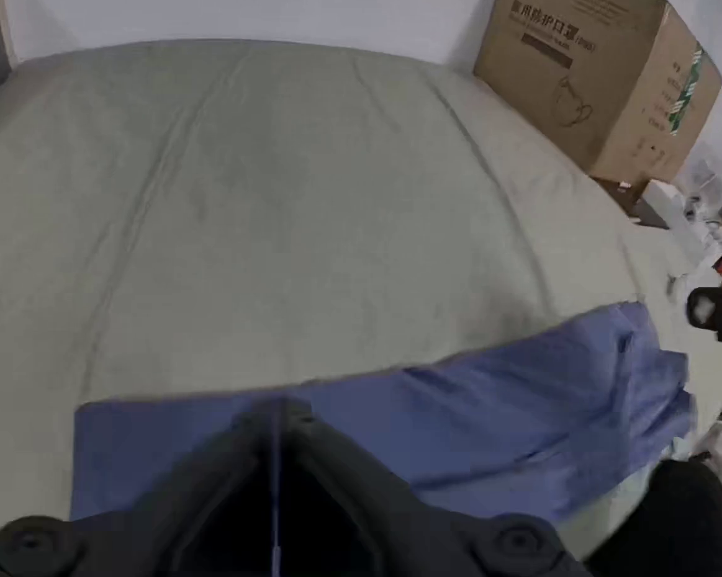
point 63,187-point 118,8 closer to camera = point 63,187
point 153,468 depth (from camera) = 7.6 inches
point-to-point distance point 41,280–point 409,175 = 18.7 inches
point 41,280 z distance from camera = 9.3 inches
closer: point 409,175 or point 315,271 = point 315,271
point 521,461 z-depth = 9.8 inches
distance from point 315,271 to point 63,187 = 12.9 inches
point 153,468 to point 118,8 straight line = 42.2 inches
